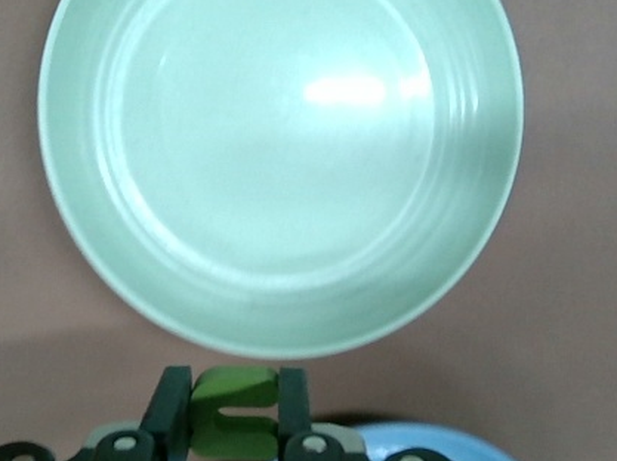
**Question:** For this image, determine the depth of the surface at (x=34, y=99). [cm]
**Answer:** 23 cm

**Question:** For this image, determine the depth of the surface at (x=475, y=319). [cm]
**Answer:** 29 cm

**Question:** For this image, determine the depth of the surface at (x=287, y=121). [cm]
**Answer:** 25 cm

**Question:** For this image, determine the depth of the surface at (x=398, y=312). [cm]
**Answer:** 25 cm

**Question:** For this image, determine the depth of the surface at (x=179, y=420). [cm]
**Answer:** 14 cm

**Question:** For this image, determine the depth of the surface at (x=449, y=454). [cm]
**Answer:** 27 cm

